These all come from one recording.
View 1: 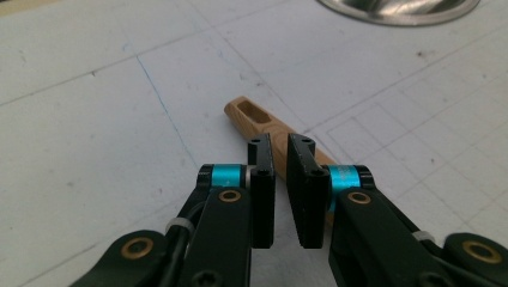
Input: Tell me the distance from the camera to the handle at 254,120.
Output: 5 inches
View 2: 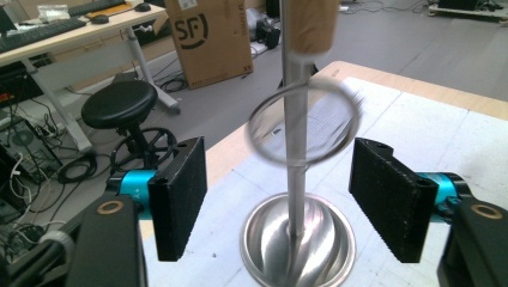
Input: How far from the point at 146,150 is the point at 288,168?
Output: 45 inches
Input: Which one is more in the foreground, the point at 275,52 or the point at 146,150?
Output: the point at 146,150
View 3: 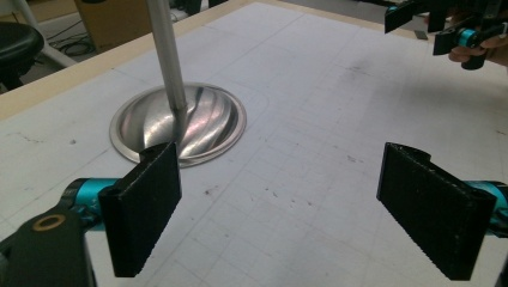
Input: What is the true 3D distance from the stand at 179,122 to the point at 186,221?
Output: 4 inches
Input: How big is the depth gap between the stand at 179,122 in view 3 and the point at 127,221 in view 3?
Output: 8 inches
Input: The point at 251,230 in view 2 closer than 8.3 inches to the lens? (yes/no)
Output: no
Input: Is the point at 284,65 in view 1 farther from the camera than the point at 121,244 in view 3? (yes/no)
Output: yes
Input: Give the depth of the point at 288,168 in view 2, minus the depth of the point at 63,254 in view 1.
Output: 6 inches
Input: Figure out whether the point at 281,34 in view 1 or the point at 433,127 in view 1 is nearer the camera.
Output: the point at 433,127 in view 1
